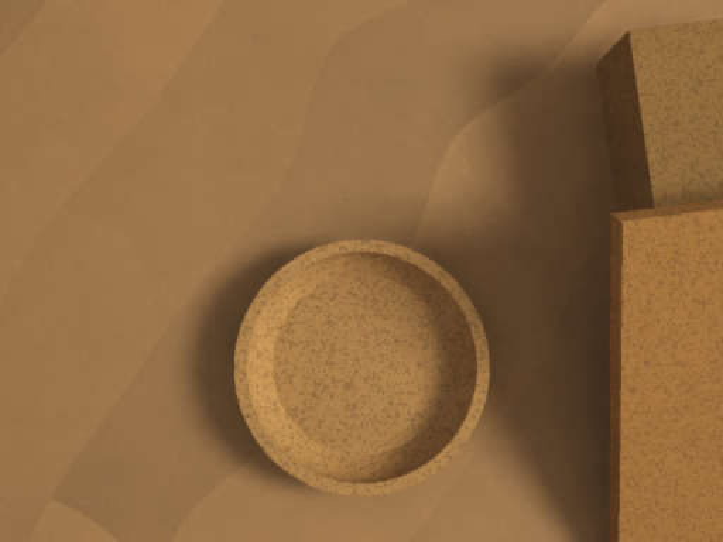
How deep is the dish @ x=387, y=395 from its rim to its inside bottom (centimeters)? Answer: ~1.0 centimeters
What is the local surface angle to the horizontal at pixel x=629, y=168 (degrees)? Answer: ~90°
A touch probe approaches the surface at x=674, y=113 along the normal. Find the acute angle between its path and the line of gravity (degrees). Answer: ~0°
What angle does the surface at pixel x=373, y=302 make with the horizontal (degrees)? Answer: ~0°
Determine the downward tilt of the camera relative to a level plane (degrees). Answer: ~87°
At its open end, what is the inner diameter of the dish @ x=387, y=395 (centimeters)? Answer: ~7.4 centimeters
